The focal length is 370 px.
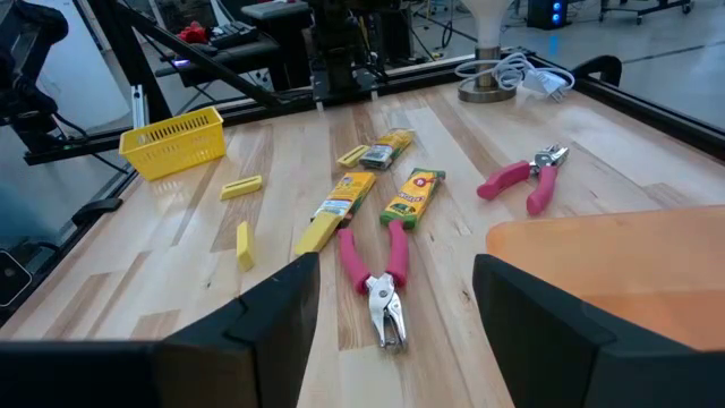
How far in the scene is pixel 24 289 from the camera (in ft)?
1.215

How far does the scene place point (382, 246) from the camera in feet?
1.152

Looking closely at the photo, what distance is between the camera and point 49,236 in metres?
0.485

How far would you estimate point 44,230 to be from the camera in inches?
20.14

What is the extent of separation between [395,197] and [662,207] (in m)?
0.245

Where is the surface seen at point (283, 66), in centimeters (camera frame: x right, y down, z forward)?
(-25.2, -44.4, 116.5)

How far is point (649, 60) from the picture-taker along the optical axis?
9.893ft

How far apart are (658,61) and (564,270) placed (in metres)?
3.727

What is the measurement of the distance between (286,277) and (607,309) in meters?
0.257

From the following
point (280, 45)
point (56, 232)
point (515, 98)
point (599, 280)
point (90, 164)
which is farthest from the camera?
point (280, 45)

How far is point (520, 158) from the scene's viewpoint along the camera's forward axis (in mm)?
444

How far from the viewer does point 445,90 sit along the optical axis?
2.289 feet

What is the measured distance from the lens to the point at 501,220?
1.164ft

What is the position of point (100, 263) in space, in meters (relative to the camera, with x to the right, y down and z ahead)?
(-0.292, 0.064, 0.404)

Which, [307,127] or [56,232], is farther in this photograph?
[307,127]

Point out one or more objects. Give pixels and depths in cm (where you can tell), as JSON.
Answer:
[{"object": "red-handled pliers", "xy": [381, 278], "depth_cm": 29.6}, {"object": "yellow plastic mesh basket", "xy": [171, 141]}]

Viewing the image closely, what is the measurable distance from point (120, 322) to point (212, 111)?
39.9 cm
